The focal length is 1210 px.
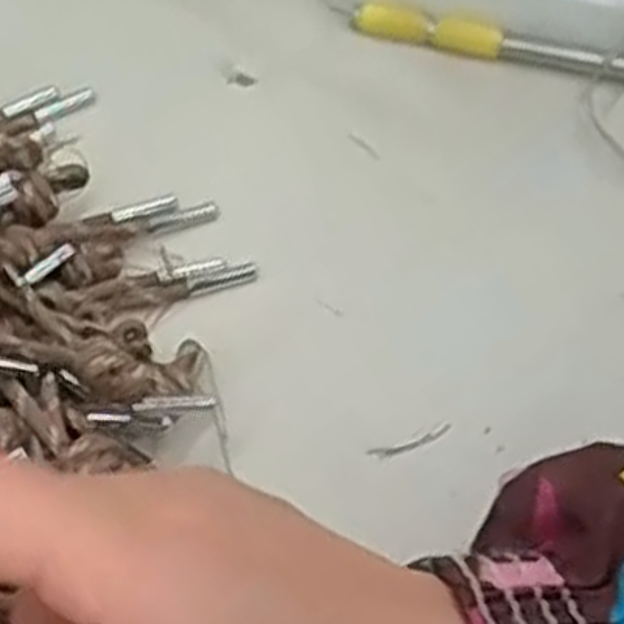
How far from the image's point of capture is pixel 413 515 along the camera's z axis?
0.358 m

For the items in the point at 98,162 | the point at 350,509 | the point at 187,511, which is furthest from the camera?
the point at 98,162

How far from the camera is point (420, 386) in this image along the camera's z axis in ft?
1.273

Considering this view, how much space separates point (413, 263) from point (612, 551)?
19.1cm

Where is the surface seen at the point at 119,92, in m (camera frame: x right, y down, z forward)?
(-0.073, -0.082, 0.464)

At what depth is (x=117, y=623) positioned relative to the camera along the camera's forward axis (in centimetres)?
20.5

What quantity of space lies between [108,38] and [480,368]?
0.205 metres

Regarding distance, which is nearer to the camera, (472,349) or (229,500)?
(229,500)

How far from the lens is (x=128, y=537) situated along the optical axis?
0.680 ft

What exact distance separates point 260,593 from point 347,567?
0.096 feet

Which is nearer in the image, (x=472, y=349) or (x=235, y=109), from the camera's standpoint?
(x=472, y=349)

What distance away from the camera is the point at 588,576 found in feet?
0.800

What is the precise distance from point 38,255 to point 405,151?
0.143m

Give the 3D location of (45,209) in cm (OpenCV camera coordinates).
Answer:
(-8.7, -3.3, 40.0)

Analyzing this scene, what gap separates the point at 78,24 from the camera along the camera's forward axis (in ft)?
1.610

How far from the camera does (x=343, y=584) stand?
0.226 metres

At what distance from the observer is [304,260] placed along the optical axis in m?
0.416

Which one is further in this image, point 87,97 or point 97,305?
point 87,97

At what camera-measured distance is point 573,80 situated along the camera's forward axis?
1.547ft

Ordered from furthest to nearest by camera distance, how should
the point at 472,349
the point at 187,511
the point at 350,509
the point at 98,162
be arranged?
the point at 98,162 → the point at 472,349 → the point at 350,509 → the point at 187,511

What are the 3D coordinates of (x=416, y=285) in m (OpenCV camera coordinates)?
(0.036, -0.009, 0.416)

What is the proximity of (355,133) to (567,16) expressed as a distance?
3.71 inches

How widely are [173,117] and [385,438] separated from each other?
15.5cm
